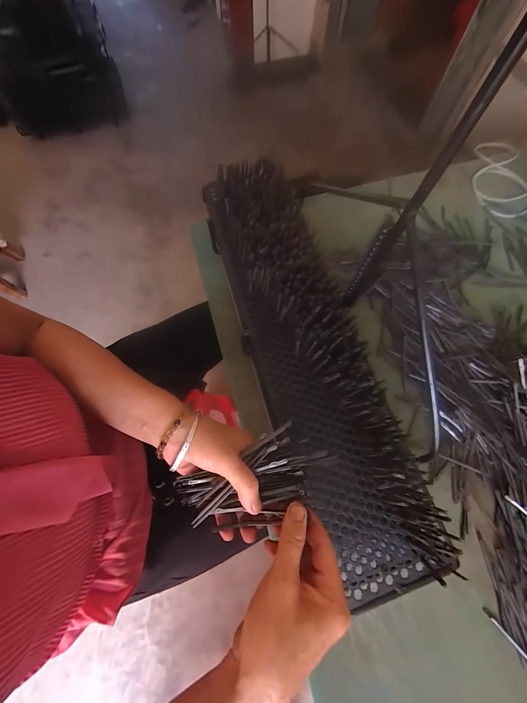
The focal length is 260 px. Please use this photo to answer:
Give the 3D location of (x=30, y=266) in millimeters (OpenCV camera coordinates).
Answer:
(-1173, -429, 1309)

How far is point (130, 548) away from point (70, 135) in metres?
2.396

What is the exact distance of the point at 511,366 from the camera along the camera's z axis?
0.416m

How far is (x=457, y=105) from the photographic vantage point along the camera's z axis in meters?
1.067

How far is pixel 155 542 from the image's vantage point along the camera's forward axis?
34.4cm

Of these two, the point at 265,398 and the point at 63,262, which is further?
the point at 63,262

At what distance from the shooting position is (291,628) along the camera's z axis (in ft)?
0.576

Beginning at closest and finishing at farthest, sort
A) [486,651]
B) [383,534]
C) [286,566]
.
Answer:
[286,566] → [383,534] → [486,651]

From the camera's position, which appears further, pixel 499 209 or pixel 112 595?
pixel 499 209

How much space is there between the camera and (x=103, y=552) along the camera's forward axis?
30.0 centimetres

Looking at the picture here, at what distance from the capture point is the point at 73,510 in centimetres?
21.0

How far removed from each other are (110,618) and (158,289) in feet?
3.944

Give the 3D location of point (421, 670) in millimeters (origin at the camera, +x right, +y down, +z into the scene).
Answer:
(178, 359, 292)

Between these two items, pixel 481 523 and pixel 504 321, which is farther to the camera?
pixel 504 321

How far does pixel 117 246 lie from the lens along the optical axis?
1367 mm

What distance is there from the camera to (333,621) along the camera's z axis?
0.187 m

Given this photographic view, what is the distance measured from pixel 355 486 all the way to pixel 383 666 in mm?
206

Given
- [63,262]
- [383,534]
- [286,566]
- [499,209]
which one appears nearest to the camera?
[286,566]

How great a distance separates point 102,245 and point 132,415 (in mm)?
1469

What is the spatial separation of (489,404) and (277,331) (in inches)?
13.50

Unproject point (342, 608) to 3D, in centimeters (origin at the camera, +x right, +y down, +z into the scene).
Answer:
(5.8, 19.1, 19.2)

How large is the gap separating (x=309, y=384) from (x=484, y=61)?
143.5cm

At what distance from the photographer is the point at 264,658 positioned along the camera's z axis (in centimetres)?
16.8
